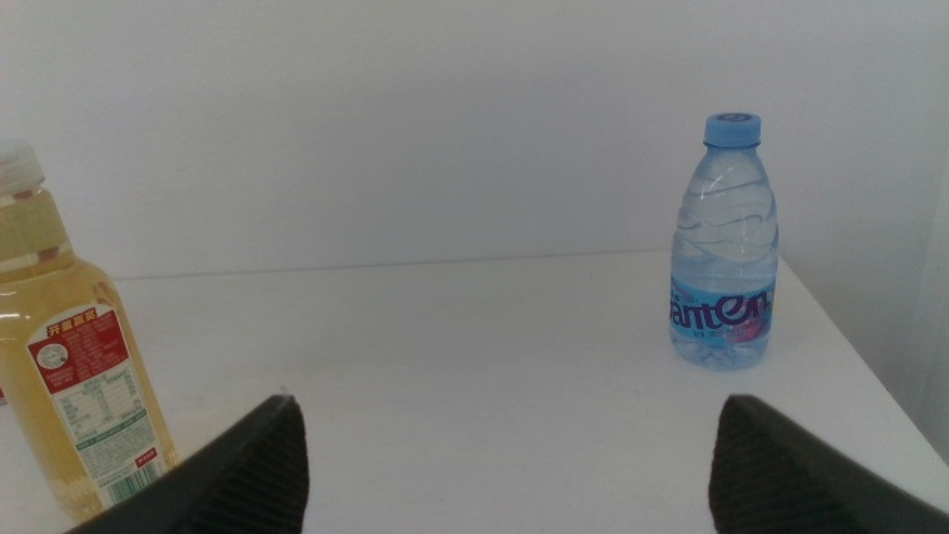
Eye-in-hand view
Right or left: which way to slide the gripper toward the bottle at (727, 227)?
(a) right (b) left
a
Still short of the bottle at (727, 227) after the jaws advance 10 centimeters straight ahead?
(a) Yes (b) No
a
